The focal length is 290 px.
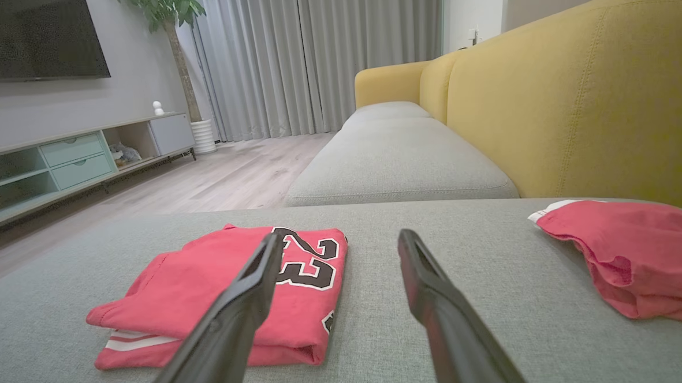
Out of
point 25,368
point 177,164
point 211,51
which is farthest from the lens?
point 211,51

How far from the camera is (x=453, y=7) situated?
8.809 ft

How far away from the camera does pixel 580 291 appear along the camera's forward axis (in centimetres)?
23.7

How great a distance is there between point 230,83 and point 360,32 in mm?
1752

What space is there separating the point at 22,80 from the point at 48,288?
2.35 metres

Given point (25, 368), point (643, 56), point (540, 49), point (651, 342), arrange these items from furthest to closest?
point (540, 49) > point (643, 56) > point (25, 368) > point (651, 342)

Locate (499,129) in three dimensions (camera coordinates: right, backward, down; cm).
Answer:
(43.7, -80.2, -17.0)

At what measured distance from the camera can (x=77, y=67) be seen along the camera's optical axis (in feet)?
6.96

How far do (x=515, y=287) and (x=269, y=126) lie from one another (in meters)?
3.97

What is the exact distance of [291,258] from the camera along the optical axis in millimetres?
265

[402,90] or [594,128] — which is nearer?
[594,128]

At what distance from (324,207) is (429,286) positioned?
1.382 ft

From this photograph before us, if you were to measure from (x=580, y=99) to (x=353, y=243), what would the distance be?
48.1 cm

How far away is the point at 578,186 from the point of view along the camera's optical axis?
536 millimetres

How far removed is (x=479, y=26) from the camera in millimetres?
1953

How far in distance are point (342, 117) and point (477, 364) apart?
384.2 centimetres

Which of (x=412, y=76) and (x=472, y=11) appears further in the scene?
(x=412, y=76)

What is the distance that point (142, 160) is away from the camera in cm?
247.9

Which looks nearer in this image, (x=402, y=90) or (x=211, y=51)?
(x=402, y=90)

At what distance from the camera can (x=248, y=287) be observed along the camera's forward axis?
3.00 inches

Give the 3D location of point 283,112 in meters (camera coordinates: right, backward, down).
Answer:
(-0.757, -3.845, -1.036)

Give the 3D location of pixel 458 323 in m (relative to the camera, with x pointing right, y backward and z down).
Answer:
(0.029, -0.067, 0.032)

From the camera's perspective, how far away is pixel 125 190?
2.25 m
